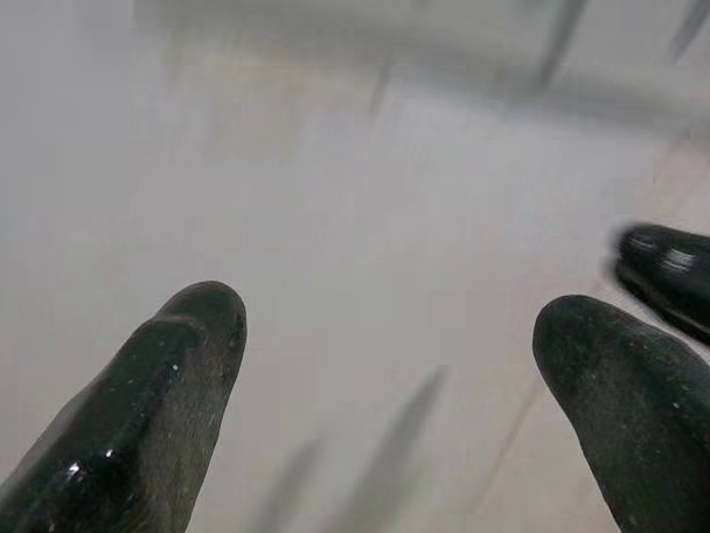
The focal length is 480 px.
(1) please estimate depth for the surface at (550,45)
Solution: Close to 19.8 cm.
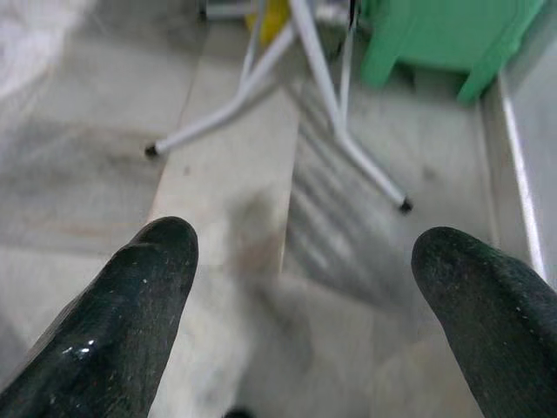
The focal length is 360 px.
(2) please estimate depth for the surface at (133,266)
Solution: Close to 7.1 cm.
